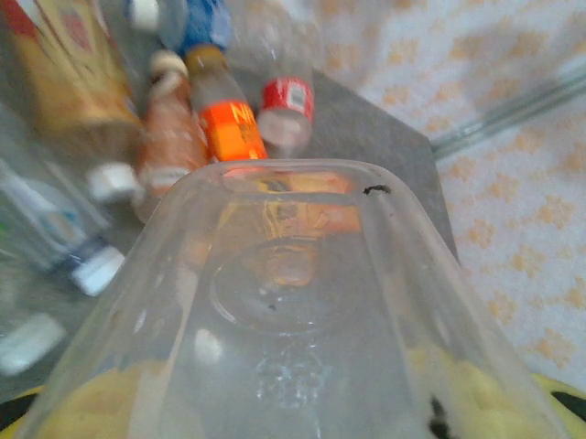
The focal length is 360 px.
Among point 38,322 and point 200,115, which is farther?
point 200,115

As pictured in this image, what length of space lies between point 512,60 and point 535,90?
0.106 m

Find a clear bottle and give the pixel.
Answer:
(293, 302)

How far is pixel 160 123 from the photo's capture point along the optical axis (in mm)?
276

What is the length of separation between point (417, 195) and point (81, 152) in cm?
53.9

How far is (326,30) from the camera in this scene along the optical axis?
49.1cm

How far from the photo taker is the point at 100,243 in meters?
0.229

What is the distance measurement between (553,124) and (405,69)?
0.292 meters

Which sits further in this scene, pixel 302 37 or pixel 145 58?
pixel 302 37

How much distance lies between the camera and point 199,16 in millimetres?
329

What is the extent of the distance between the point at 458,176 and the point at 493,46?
27.3 cm

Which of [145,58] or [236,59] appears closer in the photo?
[145,58]

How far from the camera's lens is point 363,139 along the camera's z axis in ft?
1.874

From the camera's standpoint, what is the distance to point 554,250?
58.7cm

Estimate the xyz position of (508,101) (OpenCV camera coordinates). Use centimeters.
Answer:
(40.6, -21.9, 65.8)

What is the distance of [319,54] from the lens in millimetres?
528

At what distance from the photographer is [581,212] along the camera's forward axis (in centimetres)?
56.9

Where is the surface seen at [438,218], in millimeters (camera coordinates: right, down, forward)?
(276, -4, 662)
